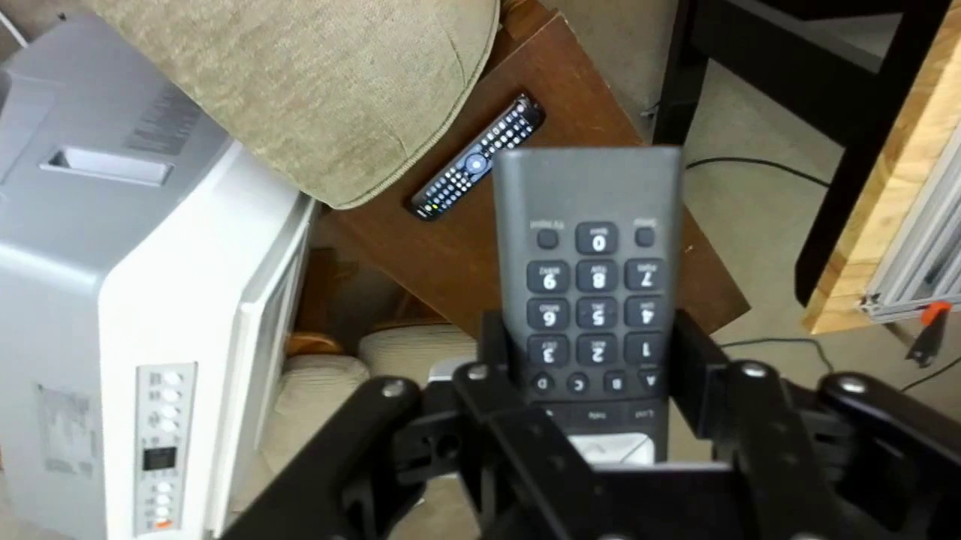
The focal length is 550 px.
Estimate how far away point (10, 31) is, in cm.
100.3
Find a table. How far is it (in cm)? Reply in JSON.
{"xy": [586, 97], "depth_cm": 67.8}
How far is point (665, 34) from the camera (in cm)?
120.7
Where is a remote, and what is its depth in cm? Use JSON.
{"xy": [594, 195], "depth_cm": 14.2}
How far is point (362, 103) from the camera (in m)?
0.50
